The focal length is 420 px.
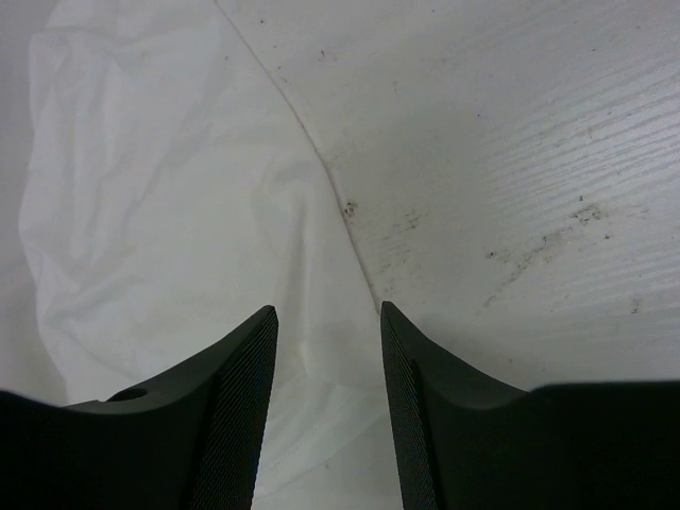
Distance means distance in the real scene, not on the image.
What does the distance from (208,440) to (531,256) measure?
0.128m

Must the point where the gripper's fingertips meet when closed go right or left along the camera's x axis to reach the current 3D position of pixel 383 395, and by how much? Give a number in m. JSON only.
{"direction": "right", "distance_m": 0.024}

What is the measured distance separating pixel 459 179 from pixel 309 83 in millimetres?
94

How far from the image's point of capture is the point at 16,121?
392mm

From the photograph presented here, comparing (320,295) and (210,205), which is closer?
(320,295)

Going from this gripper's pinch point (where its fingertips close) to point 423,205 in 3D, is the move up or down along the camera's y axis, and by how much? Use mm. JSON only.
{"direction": "up", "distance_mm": 42}

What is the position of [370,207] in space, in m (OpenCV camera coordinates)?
(0.013, -0.023, 0.191)

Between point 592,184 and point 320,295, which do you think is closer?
point 592,184

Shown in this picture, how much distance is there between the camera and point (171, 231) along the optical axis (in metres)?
0.268

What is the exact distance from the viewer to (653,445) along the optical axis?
3.0 centimetres

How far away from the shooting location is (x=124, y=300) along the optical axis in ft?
0.969

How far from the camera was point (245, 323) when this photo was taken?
0.412 feet

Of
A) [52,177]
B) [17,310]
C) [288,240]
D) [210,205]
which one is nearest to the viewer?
[288,240]

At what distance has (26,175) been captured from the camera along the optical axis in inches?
15.06

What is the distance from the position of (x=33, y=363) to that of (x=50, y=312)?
59 millimetres

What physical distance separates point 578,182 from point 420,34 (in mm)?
91

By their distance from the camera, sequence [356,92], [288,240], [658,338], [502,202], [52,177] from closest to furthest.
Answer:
[658,338] < [502,202] < [356,92] < [288,240] < [52,177]

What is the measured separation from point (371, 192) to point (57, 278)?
0.993 feet

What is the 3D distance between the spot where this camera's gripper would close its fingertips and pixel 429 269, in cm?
5.2

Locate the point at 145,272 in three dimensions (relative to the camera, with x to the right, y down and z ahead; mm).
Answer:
(-134, 9, 283)

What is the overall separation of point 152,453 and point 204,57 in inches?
9.90

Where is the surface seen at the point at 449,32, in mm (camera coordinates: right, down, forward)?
(45, -93, 171)

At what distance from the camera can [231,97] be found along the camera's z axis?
0.783 feet

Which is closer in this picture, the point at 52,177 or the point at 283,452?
the point at 283,452

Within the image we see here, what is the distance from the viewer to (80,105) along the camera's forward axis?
329 millimetres

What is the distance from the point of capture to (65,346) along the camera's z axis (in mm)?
343

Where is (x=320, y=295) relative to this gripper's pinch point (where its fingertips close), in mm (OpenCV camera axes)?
(-6, -1, 57)
